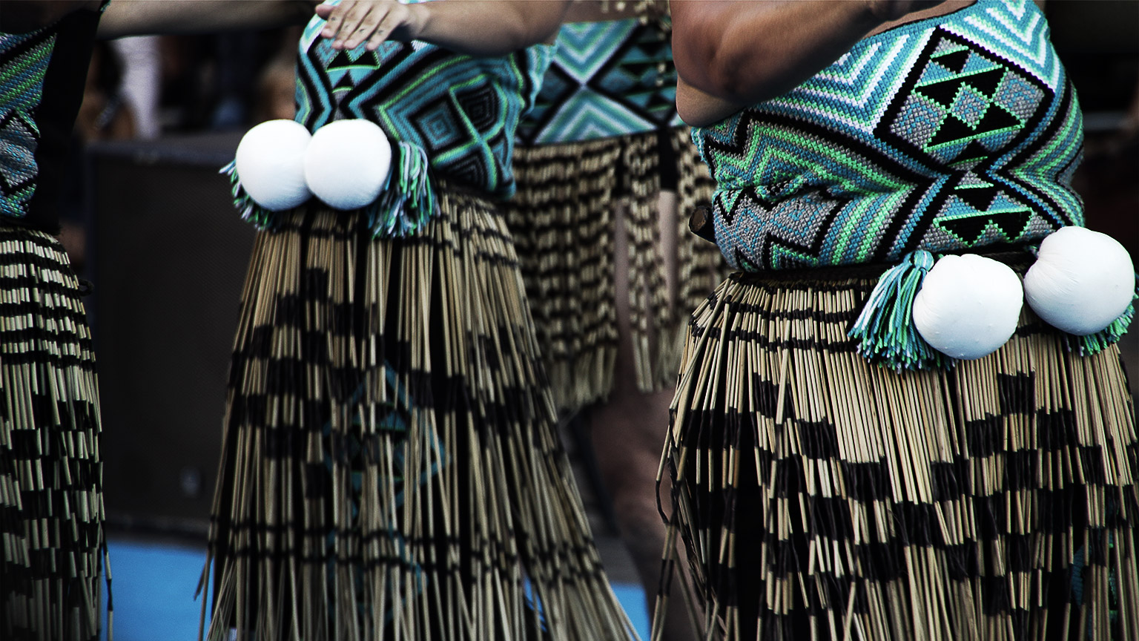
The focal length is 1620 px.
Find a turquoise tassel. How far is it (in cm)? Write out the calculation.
Pixel: (896, 320)
Endpoints: (894, 369), (905, 254)
Apparent size = √((905 - 894)² + (369 - 254)²) = 116 px
True size ≈ 12.0 cm
Depth = focal length · true size / apparent size = 1620 · 12.0 / 116 = 167.6 cm
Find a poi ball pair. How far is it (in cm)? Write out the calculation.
Pixel: (314, 163)
Endpoints: (236, 165), (391, 162)
Apparent size = √((391 - 236)² + (165 - 162)²) = 155 px
True size ≈ 19.8 cm
Depth = focal length · true size / apparent size = 1620 · 19.8 / 155 = 206.9 cm
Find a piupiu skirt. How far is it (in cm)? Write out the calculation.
Pixel: (395, 447)
Endpoints: (337, 214), (443, 639)
Apparent size = √((443 - 337)² + (639 - 214)²) = 438 px
True size ≈ 57.9 cm
Depth = focal length · true size / apparent size = 1620 · 57.9 / 438 = 214.2 cm
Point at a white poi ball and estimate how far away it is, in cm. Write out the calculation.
Pixel: (968, 306)
Endpoints: (918, 332), (1019, 278)
Apparent size = √((1019 - 918)² + (332 - 278)²) = 115 px
True size ≈ 11.7 cm
Depth = focal length · true size / apparent size = 1620 · 11.7 / 115 = 164.8 cm
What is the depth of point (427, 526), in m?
2.127
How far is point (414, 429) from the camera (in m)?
2.121
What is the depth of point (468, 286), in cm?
217.5
